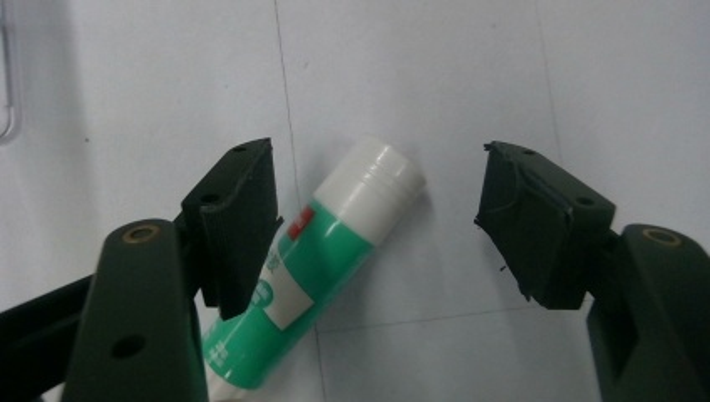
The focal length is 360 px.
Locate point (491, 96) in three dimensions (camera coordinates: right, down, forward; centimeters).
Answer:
(4.8, -3.7, 12.7)

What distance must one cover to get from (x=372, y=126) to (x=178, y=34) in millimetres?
79

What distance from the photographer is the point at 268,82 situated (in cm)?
13.1

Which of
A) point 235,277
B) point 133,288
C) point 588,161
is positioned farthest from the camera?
point 588,161

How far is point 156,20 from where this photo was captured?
0.133m

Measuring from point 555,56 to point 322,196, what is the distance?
96 millimetres

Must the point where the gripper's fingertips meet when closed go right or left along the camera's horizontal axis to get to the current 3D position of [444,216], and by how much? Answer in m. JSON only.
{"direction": "right", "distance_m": 0.026}

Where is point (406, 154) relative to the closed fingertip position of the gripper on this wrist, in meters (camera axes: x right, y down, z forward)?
(0.013, -0.012, 0.020)

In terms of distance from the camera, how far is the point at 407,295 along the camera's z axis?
0.127 m

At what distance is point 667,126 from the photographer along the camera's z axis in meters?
0.124

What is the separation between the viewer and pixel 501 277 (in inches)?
4.92

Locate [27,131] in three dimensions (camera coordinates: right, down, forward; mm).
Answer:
(-122, -26, 135)

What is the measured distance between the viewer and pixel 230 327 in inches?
4.26

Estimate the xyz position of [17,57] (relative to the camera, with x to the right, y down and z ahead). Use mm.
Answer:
(-126, -54, 135)

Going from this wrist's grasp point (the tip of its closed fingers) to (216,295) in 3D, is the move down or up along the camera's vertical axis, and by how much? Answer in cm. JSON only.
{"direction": "down", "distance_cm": 2.6}

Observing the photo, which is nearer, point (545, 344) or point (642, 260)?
point (642, 260)

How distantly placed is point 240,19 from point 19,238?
0.115 meters

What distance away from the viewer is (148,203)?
5.18 inches

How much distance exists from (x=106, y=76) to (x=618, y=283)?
16.8 centimetres

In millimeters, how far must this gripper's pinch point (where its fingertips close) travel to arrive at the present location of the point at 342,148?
27

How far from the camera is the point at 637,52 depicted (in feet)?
0.410

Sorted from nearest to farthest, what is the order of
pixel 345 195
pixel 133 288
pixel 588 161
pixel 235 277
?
pixel 133 288
pixel 235 277
pixel 345 195
pixel 588 161

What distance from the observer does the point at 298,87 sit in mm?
130

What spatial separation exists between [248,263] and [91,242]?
0.278 feet

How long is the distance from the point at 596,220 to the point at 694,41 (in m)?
0.104

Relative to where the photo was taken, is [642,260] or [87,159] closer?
[642,260]
